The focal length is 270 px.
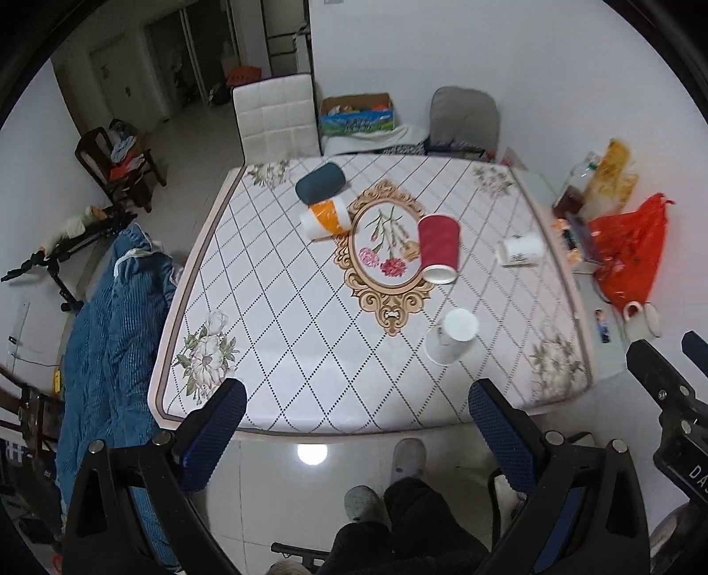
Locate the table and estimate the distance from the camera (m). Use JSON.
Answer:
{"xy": [283, 398], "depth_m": 0.403}

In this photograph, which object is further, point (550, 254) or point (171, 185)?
point (171, 185)

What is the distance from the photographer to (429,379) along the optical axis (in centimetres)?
41.6

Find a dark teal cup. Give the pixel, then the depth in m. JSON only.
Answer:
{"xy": [320, 182], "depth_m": 0.576}

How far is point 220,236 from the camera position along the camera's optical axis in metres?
0.576

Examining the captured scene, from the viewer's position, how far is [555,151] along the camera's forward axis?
755 mm

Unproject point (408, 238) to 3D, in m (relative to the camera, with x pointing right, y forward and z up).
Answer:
(0.110, 0.560, 0.132)

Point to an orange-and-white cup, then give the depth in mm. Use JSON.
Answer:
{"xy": [325, 218], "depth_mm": 505}

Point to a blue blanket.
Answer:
[111,319]

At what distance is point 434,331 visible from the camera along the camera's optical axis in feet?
1.334

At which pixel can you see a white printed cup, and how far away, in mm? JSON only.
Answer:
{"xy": [521, 250], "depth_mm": 479}

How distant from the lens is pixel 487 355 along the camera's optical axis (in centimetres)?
43.2

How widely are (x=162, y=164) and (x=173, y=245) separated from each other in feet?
5.257

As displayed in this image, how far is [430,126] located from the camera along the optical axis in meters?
1.198

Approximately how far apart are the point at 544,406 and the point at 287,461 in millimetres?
983

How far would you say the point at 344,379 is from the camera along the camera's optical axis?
1.377 feet

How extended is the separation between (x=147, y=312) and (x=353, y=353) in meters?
0.825

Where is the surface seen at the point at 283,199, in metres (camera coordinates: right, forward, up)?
(-0.182, 0.630, 0.254)

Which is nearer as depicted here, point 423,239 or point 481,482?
point 423,239

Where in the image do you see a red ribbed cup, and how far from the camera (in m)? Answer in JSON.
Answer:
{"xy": [438, 253], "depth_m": 0.459}

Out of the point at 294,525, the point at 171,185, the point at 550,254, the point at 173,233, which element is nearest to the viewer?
the point at 550,254

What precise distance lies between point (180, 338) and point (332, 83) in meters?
1.377

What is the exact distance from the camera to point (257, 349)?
445mm
